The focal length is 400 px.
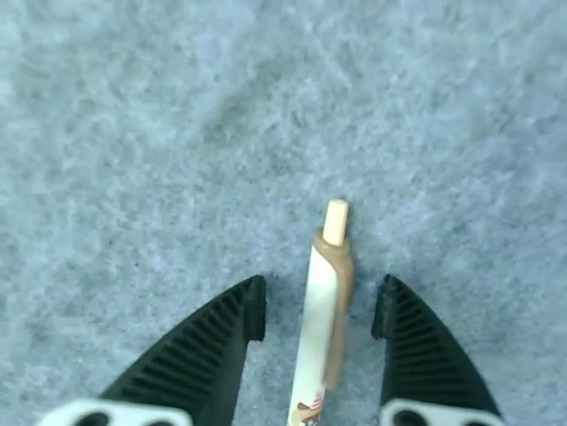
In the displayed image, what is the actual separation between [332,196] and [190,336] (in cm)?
5.1

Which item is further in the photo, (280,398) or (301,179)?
(280,398)

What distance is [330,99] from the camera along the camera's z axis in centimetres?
9.7

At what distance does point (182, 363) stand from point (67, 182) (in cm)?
5.6

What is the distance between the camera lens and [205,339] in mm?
96

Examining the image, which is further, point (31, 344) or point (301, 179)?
point (31, 344)

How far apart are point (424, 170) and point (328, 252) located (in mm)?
33

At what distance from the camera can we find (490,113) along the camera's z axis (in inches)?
3.87

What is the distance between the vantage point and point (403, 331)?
0.322 ft

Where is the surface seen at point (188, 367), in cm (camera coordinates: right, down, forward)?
(-2.3, 3.4, 8.8)

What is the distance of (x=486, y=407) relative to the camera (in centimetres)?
7.6

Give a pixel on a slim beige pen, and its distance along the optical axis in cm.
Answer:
(323, 303), 11.5 cm

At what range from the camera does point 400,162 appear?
4.09 inches

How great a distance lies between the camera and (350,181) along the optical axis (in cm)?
10.6

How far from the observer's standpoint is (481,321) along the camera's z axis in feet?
0.418

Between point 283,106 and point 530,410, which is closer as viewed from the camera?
point 283,106

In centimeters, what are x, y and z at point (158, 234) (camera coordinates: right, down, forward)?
(-3.8, 0.6, 11.2)
